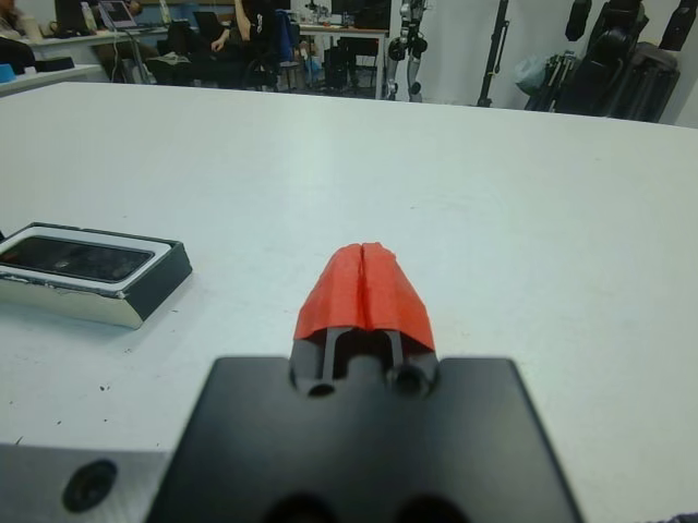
point-to-point distance the box seen at (x=154, y=286)–the spot at pixel (x=233, y=73): 2386 mm
the spot at pixel (x=136, y=22) depth value: 2152 mm
the box seen at (x=154, y=286) camera depth: 166 mm
the spot at pixel (x=557, y=367) depth value: 142 mm
